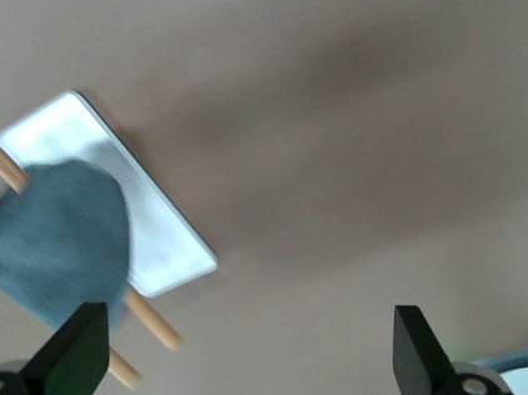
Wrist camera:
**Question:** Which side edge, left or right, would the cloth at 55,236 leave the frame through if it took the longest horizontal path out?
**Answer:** right

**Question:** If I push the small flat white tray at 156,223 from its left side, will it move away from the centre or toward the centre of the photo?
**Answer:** toward the centre

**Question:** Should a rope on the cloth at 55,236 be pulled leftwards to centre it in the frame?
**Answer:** no

